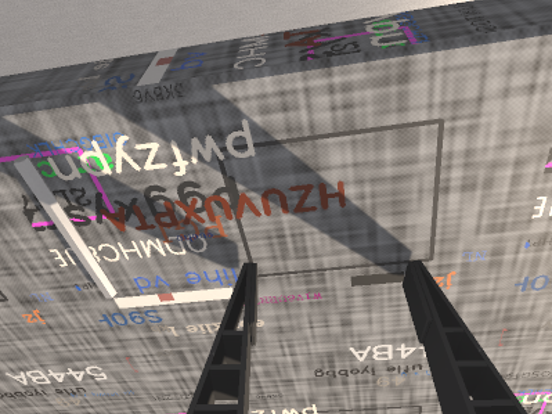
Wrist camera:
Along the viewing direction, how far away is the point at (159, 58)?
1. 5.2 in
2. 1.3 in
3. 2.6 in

1

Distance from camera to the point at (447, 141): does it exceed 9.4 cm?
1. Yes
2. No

1

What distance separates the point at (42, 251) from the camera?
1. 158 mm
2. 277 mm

1

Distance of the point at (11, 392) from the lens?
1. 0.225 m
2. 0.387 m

1

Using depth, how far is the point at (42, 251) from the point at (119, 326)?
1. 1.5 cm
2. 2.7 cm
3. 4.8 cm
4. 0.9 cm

3

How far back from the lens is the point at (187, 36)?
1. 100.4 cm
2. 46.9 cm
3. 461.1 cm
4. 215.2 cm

1

